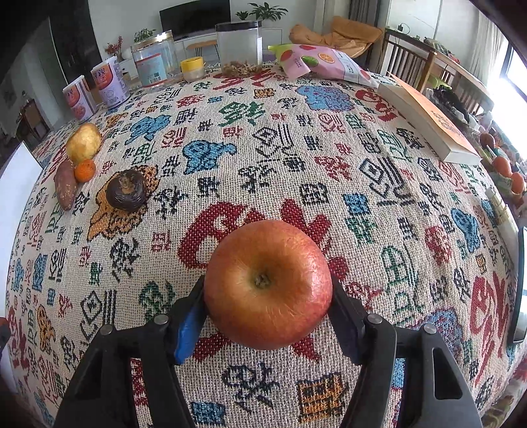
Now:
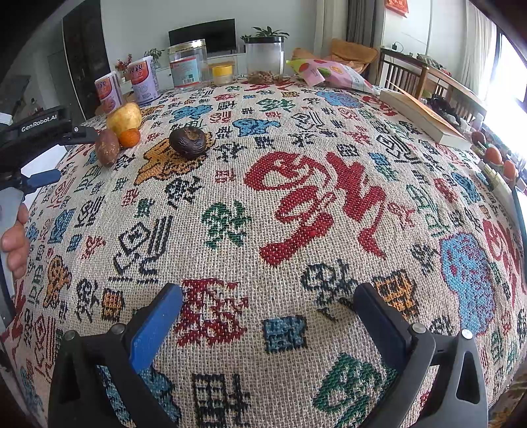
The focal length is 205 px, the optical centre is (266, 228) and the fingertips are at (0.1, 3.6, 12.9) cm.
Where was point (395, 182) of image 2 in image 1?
[368, 246]
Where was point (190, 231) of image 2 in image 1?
[130, 312]
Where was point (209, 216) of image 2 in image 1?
[144, 298]
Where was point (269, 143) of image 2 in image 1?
[214, 187]
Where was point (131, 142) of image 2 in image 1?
[86, 177]
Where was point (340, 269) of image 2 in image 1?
[262, 372]
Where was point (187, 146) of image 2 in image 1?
[123, 202]
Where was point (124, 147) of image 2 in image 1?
[81, 182]
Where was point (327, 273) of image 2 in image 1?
[248, 375]
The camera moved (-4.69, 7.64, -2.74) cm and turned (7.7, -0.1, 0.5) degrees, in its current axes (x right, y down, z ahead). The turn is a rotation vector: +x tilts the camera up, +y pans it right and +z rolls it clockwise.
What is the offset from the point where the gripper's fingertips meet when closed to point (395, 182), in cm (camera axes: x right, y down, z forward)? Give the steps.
Same point in image 1: (368, 246)
Lens distortion: too large to triangulate
Estimated depth ~ 16.6 cm
Right of the camera ~ 12.4 cm
Down from the camera ~ -4.4 cm
From the fingertips = (right, down, depth) - fingertips = (12.4, -4.4, 16.6) - (0.1, 3.6, 12.9) = (12.3, -8.0, 3.7) cm
Would closing now pinch that exact spot? no
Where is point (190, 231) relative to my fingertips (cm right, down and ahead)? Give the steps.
Same point in image 1: (130, 312)
Lens distortion: too large to triangulate
Estimated depth ~ 13.6 cm
Right of the camera ~ -5.3 cm
Down from the camera ~ 0.2 cm
From the fingertips = (right, down, depth) - fingertips = (-5.3, 0.2, 13.6) - (0.1, 3.6, 12.9) = (-5.4, -3.4, 0.7) cm
Would closing now pinch that exact spot? no
